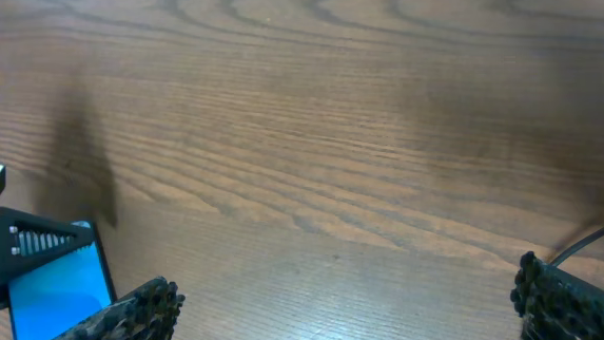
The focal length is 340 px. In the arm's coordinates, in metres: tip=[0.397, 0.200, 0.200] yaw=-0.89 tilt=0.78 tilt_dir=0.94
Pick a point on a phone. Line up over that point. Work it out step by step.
Phone: at (64, 290)
Going straight down, the gripper lands at: (393, 289)
Gap right in the image ≈ -0.304 m
Gap up in the image ≈ -0.006 m
Image right, in the arm's axes = (cos(yaw), sin(yaw)) = (cos(-0.89), sin(-0.89)) = (0.629, -0.777)
Image up, in the arm's axes = (-sin(yaw), cos(yaw)) = (0.777, 0.629)
Move = gap right · image right + gap up · image up = -0.304 · (0.629, -0.777) + (-0.006) · (0.777, 0.629) = (-0.196, 0.232) m
Target = tip + move = (0.397, 0.200) + (-0.196, 0.232) = (0.201, 0.432) m
Distance to move = √((-0.196)² + 0.232²) = 0.304 m
Lined up already (within 0.02 m)? 0.304 ≥ 0.02, so no
